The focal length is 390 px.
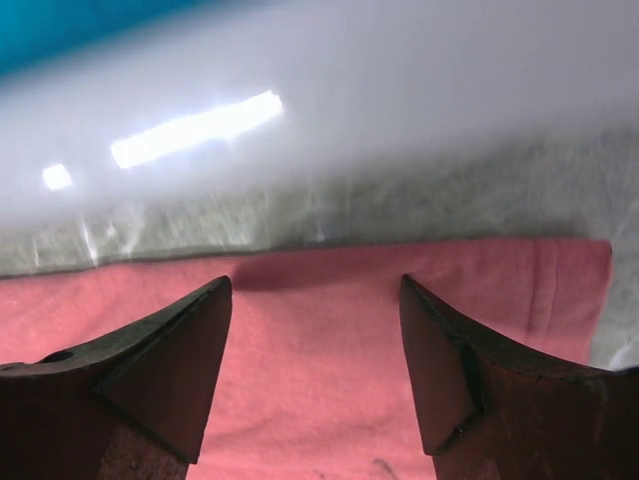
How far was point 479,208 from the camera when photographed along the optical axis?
0.134 metres

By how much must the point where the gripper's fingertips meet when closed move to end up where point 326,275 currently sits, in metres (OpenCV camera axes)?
(0.005, -0.004, 0.002)

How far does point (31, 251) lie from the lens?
0.185 m

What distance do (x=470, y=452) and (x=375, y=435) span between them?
0.111 meters

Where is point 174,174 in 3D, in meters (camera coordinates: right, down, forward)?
(-0.060, -0.025, 0.153)

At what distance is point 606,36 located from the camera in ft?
0.354

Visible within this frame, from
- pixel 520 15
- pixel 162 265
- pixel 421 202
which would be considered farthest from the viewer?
pixel 162 265

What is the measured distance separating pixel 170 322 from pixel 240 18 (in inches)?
3.80

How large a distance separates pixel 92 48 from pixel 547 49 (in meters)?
0.151

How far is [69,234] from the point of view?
176mm

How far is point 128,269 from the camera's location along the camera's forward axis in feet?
0.562

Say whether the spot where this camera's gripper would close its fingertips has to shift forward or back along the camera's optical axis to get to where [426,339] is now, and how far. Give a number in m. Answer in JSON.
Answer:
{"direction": "back", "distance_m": 0.045}

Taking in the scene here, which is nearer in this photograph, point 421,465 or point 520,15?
point 520,15

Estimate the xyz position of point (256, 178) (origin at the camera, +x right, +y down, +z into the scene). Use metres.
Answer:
(-0.027, -0.022, 0.146)

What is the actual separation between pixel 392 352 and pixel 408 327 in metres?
0.036

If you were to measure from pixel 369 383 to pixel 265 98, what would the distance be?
0.121 m

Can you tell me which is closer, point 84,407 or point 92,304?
point 84,407

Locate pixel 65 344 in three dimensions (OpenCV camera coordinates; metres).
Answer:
(-0.130, 0.053, 0.193)

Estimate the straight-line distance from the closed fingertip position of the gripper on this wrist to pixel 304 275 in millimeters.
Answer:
7

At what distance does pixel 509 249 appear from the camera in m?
0.135

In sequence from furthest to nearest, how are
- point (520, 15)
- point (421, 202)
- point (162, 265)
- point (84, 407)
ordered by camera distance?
1. point (162, 265)
2. point (421, 202)
3. point (520, 15)
4. point (84, 407)

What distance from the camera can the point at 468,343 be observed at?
0.273 feet

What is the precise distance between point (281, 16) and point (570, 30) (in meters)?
0.085

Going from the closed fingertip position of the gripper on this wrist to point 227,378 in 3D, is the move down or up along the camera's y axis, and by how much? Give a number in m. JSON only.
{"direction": "down", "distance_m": 0.045}

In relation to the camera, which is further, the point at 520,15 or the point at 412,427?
the point at 412,427

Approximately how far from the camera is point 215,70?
134 millimetres

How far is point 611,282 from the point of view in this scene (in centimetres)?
13.4
